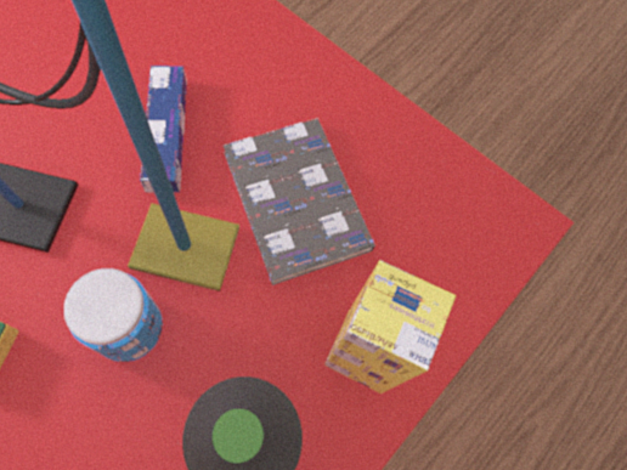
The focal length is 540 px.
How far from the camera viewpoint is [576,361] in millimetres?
1437

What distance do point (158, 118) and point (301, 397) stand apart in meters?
0.405

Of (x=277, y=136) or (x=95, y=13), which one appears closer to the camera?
(x=95, y=13)

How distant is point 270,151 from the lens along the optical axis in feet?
2.392

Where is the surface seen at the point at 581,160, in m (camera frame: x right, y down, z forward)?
(0.806, -0.224, 1.667)

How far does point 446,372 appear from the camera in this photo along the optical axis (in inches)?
25.99

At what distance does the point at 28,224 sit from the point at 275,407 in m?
0.459

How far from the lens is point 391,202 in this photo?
2.421ft

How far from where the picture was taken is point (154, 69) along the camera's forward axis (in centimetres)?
74.4

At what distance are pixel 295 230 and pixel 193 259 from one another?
0.133 m

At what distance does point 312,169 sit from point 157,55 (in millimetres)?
303

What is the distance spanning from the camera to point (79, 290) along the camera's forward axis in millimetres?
545

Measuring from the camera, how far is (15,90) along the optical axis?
418mm

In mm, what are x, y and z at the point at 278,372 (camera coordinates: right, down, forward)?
(-41, 162, 643)

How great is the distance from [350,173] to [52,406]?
468 mm

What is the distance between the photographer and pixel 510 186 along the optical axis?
2.501 feet

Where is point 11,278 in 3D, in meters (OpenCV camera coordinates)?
(-0.374, 0.054, 0.656)

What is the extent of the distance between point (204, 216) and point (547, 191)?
1.244 meters

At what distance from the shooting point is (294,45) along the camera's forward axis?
2.700ft
